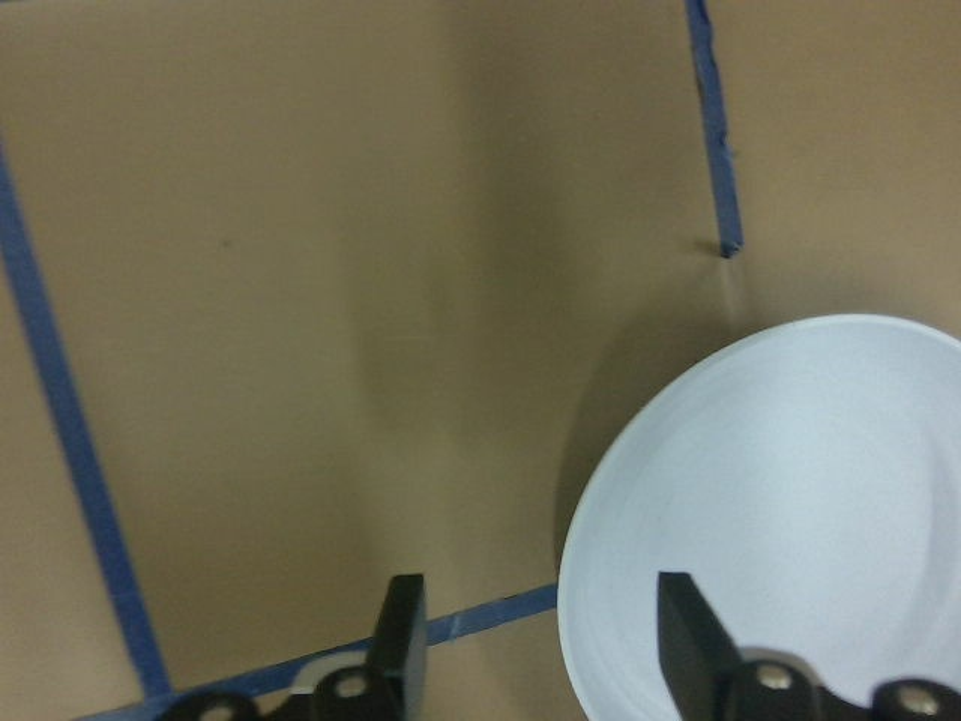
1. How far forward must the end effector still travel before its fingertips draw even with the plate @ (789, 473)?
4.9 inches.
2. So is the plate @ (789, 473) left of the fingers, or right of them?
Right.
